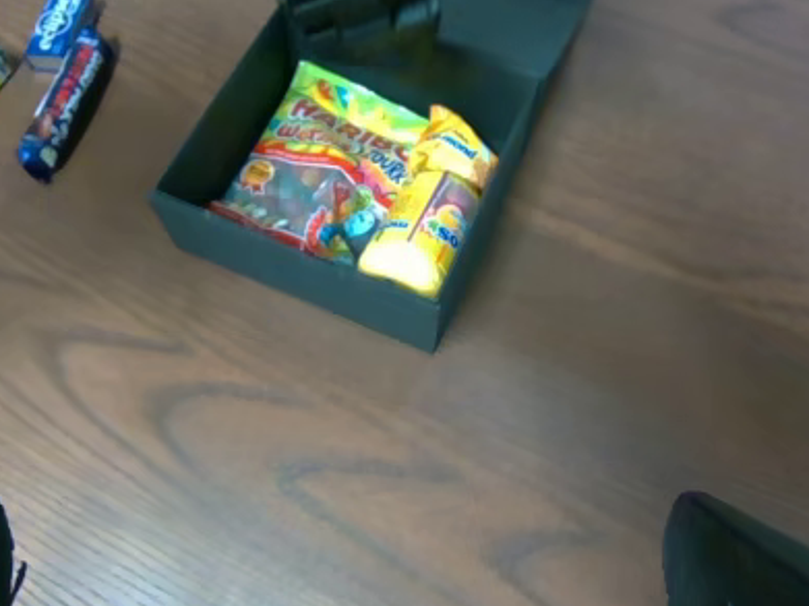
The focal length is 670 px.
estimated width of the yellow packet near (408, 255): 4.6 centimetres
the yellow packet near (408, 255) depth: 41.1 centimetres
